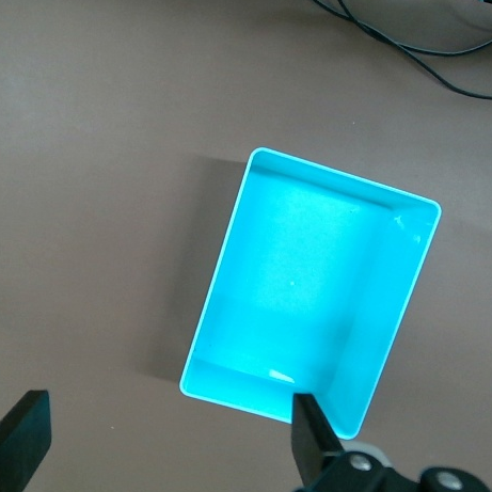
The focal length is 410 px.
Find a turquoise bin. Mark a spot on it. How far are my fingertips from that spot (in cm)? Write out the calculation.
Where the fingertips would meet: pixel (174, 402), depth ≈ 16.4 cm
Turquoise bin: pixel (326, 246), depth ≈ 59.6 cm
Ahead = object depth − fingertip depth = 59.6 − 16.4 = 43.2 cm
Right of the fingertips ≈ 19.0 cm
Down from the fingertips ≈ -6.9 cm
Total distance = √(ahead² + right² + down²) = √(43.2² + 19.0² + (-6.9)²) = 47.7 cm
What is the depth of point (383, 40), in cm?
55.7
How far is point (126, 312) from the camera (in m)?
0.610
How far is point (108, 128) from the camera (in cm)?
57.5
